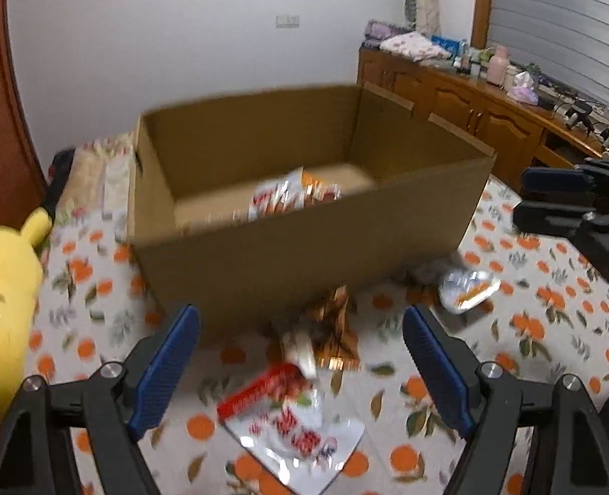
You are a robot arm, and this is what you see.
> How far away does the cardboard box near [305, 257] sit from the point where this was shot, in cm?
Around 20.5 cm
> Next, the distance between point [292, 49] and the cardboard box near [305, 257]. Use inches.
Around 83.7 in
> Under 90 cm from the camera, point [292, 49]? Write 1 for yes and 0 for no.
0
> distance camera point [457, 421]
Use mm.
Around 66 mm
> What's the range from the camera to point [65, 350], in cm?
Around 20.8 cm
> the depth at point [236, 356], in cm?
Around 23.0 cm
